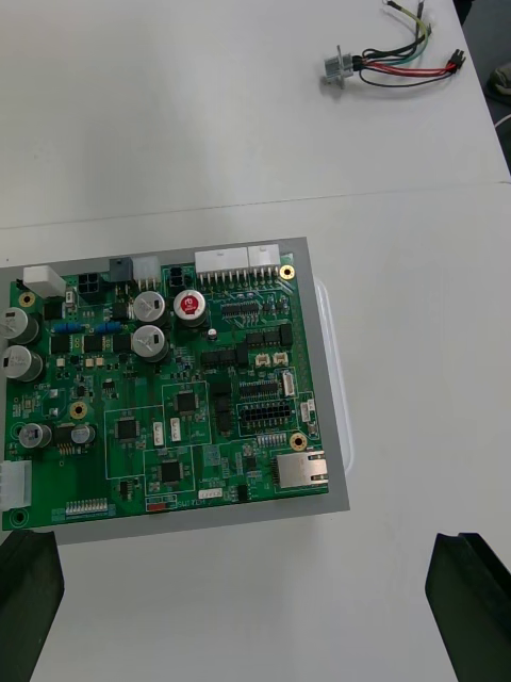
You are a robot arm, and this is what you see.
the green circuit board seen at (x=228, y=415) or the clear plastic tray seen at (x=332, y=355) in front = The green circuit board
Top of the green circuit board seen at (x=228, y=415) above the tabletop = 151 mm
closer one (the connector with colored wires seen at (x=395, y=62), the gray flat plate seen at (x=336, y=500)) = The gray flat plate
